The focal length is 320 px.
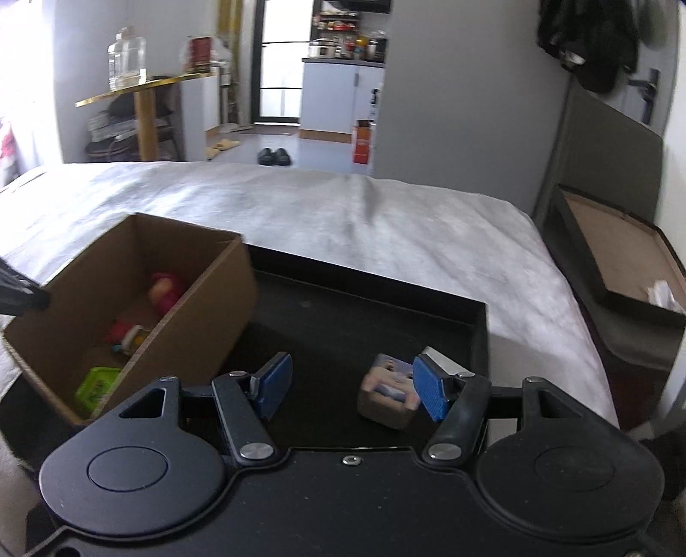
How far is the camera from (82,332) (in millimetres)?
207

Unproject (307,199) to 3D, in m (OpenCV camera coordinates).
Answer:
(-0.077, -0.137, 0.536)

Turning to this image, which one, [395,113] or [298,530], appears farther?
[395,113]

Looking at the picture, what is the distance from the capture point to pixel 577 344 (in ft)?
0.95

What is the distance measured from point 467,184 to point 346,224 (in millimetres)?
1165

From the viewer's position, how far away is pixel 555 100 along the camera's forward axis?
1.06 metres

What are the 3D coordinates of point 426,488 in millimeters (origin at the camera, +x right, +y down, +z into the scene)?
(13, 36, 46)

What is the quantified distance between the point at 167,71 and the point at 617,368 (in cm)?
205.4

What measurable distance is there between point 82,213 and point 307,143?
2.15m

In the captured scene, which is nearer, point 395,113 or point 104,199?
point 104,199

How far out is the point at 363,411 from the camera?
21.8 cm

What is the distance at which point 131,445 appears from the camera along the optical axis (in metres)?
0.05

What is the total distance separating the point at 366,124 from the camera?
6.304 feet

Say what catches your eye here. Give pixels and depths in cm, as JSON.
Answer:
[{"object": "cube", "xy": [388, 402], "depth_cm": 20.2}, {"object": "tray", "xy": [369, 316], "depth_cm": 31.0}]

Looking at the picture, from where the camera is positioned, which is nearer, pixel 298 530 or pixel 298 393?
pixel 298 530

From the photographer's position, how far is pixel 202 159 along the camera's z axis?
1.69m

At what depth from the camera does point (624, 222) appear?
0.54 metres

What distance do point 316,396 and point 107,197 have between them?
0.62 metres
